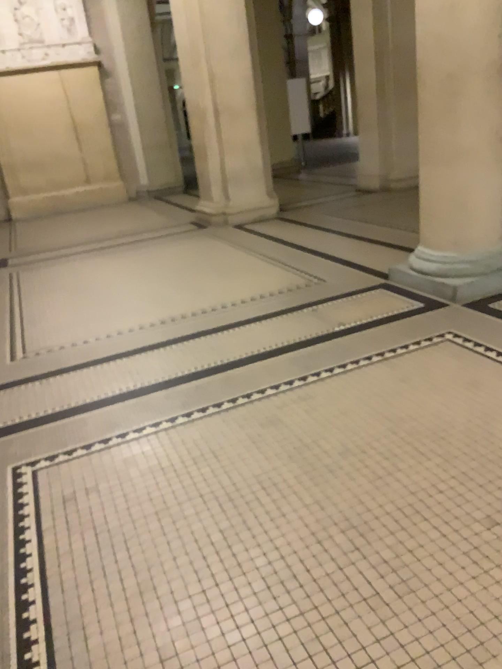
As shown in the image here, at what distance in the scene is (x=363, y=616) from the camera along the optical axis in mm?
1529

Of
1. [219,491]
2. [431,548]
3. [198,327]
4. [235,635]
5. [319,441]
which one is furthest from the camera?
[198,327]

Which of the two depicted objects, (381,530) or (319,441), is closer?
(381,530)

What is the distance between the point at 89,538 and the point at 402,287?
284cm

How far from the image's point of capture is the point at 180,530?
1948 millimetres

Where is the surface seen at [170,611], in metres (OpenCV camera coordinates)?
(-0.23, 0.83, 1.63)

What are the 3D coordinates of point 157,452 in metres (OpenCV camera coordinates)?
(-0.41, 0.55, 2.46)

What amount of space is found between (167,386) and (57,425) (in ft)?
1.97

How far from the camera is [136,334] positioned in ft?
12.8

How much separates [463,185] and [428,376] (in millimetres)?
1492

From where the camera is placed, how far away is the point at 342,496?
2008 millimetres

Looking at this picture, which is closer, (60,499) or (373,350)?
(60,499)

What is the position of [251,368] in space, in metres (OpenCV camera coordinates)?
(0.01, 0.23, 3.15)

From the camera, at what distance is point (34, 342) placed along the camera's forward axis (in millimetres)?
4008

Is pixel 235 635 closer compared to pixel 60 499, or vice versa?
pixel 235 635

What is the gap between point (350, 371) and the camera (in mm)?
2939

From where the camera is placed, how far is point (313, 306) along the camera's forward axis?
3.96 metres

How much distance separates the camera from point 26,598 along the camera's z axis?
175cm

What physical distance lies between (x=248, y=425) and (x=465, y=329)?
1.48 m

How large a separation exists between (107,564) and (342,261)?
3.59 meters

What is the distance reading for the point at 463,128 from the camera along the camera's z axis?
3.47 m

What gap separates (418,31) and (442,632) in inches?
129

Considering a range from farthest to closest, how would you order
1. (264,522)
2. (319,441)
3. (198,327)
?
(198,327) → (319,441) → (264,522)
